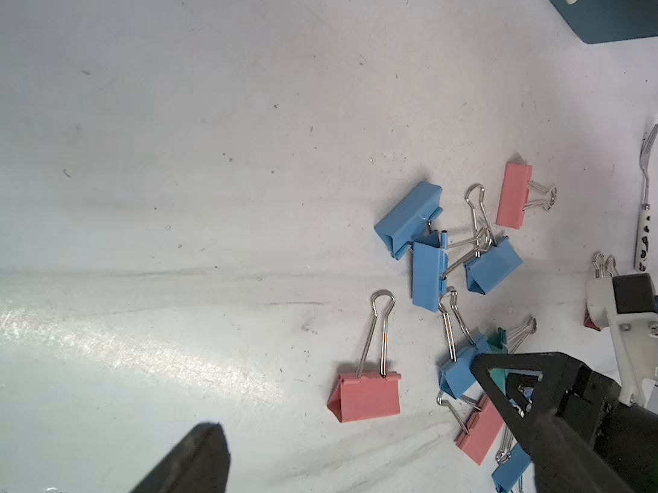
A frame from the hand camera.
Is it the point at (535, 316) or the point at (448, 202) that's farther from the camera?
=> The point at (535, 316)
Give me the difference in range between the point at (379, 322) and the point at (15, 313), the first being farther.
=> Approx. 0.106 m
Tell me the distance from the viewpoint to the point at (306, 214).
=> Approx. 0.247 m
